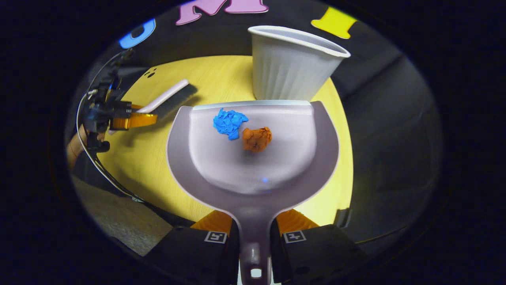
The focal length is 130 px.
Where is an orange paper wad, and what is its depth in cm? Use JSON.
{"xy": [257, 138], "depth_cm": 16.5}
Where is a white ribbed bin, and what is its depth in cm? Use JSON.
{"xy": [292, 63], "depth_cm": 17.5}
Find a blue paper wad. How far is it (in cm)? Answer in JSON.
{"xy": [229, 123], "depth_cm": 17.1}
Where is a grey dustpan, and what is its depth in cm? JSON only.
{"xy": [253, 170], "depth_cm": 15.9}
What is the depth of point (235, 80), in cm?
38.5
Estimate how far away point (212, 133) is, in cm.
17.3
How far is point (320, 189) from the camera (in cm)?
10.9
